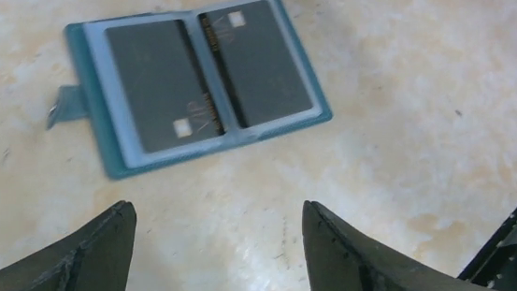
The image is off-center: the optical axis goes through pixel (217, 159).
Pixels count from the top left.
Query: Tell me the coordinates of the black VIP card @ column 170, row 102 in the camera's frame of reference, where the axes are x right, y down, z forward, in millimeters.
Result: (-28, -35, 247)
